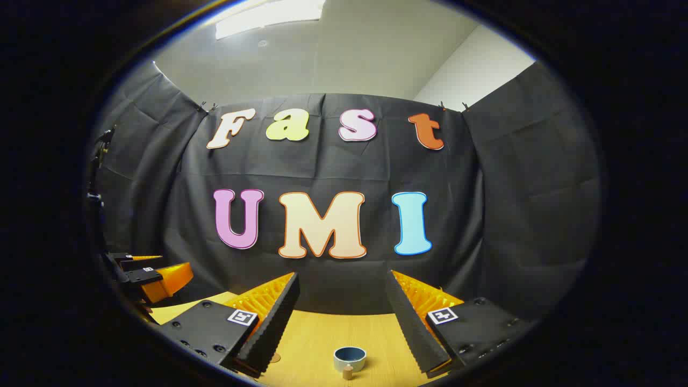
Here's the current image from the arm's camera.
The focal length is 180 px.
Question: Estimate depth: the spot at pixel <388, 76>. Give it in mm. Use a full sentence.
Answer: The camera sees the spot at pixel <388, 76> at a depth of 1294 millimetres.

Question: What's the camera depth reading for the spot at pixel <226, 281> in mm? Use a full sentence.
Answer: Measured from the camera, the spot at pixel <226, 281> is 581 millimetres away.

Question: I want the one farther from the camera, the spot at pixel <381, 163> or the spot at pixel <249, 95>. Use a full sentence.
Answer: Looking at the spot at pixel <381, 163> and the spot at pixel <249, 95>, the one further back is the spot at pixel <249, 95>.

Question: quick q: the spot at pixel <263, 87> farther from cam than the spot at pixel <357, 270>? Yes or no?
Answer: yes

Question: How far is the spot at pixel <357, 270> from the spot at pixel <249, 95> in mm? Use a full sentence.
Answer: Between the spot at pixel <357, 270> and the spot at pixel <249, 95>, the distance is 1845 millimetres.

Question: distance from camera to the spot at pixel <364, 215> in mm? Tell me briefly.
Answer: The depth of the spot at pixel <364, 215> is 676 millimetres.

